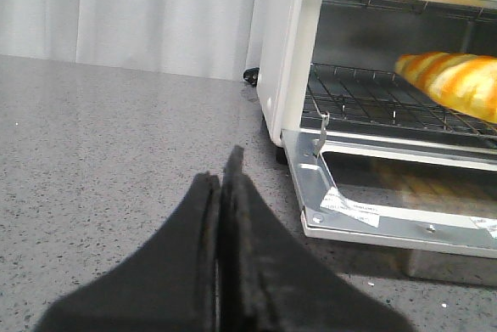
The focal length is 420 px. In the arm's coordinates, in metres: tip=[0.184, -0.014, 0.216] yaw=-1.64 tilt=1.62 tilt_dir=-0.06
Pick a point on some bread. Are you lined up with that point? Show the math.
Bread: pixel (460, 81)
Going straight down, the gripper lands at: (224, 230)
Gap right in the image ~ 0.222 m
Gap up in the image ~ 0.279 m
Image right, in the arm's axes = (cos(yaw), sin(yaw)) = (cos(-1.64), sin(-1.64)) = (-0.069, -0.998)
Image up, in the arm's axes = (-sin(yaw), cos(yaw)) = (0.998, -0.069)
Move = gap right * image right + gap up * image up = 0.222 * (-0.069, -0.998) + 0.279 * (0.998, -0.069) = (0.263, -0.241) m
New position = tip + move = (0.184, -0.014) + (0.263, -0.241) = (0.447, -0.255) m
Distance to move = sqrt(0.263**2 + (-0.241)**2) = 0.357 m
Lined up (within 0.02 m)? 0.357 >= 0.02, so no
